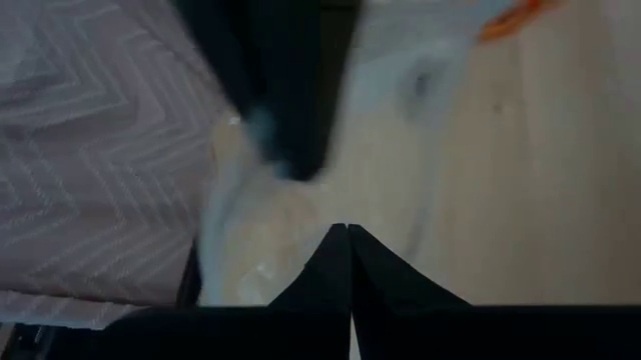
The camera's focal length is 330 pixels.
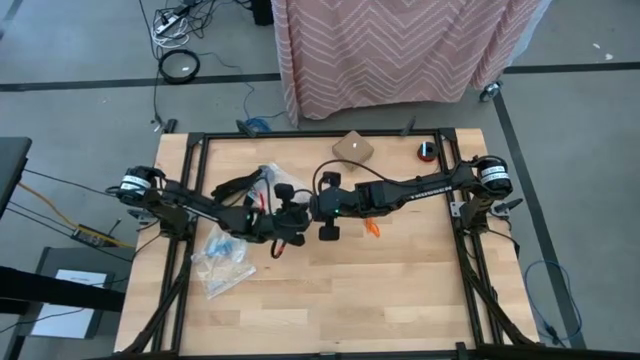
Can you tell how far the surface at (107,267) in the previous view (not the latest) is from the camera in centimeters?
82.3 centimetres
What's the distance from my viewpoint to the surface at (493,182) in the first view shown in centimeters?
19.2 centimetres
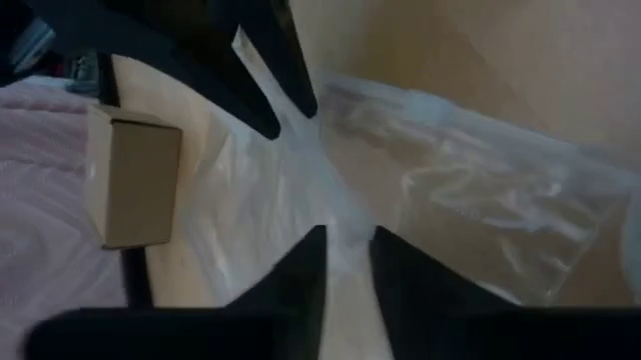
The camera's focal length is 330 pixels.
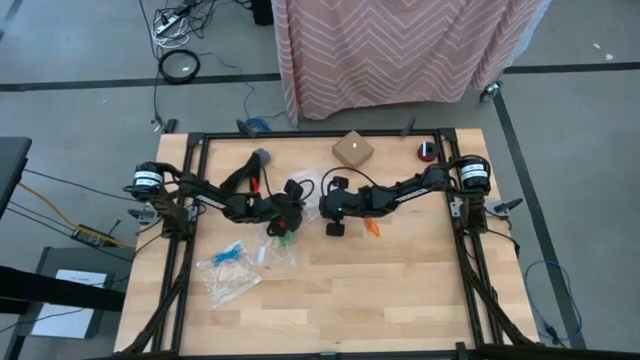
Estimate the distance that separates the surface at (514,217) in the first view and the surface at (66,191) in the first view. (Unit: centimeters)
97.5 centimetres
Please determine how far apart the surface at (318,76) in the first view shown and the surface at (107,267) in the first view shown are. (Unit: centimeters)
96.8 centimetres
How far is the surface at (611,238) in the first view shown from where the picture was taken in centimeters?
14.5 centimetres
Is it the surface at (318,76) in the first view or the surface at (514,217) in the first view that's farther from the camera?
the surface at (514,217) in the first view
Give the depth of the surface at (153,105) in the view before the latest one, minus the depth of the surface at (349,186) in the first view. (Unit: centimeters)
4.6 centimetres
